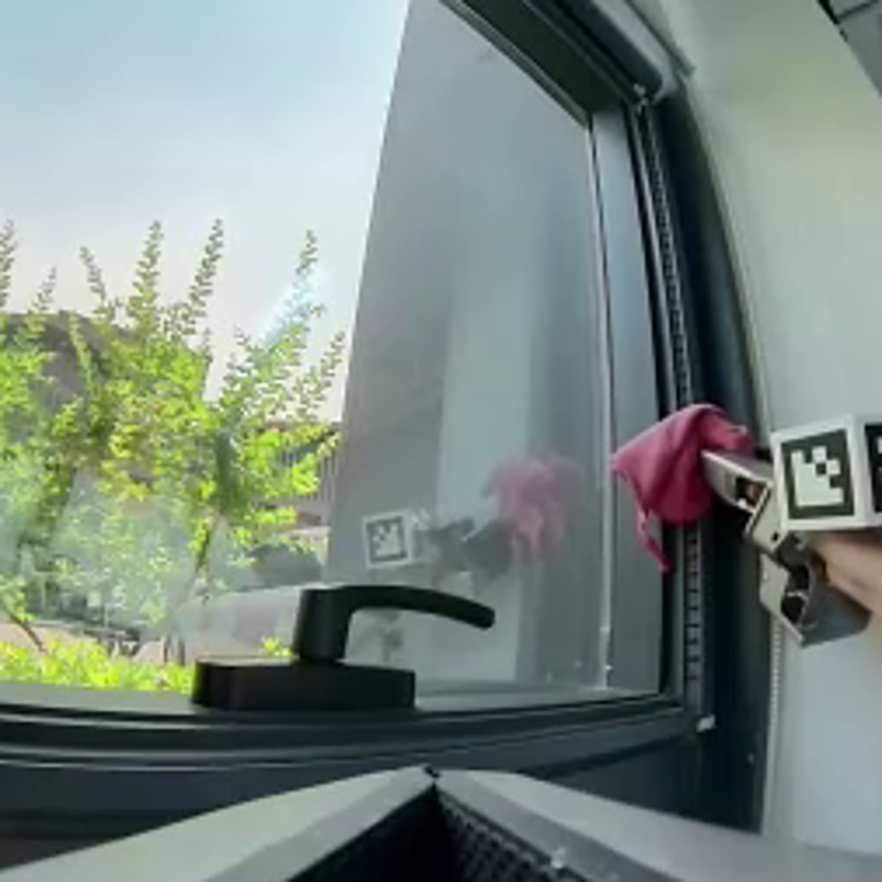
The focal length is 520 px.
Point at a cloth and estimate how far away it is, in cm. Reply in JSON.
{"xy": [671, 461], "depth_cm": 43.0}
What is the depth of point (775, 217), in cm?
48.3
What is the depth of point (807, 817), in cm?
35.8
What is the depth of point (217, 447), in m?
0.306
